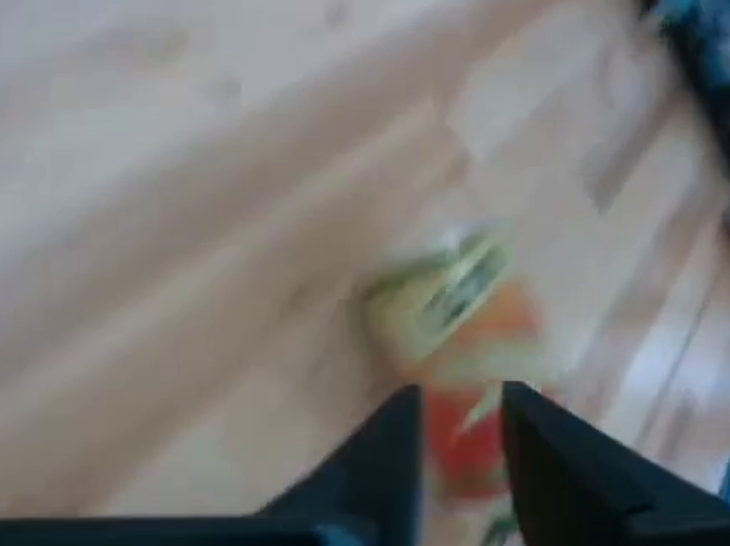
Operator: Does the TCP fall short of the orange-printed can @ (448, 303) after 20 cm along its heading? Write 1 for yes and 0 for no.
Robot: 0
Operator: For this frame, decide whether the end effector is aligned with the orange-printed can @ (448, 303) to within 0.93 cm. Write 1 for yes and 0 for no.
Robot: 0
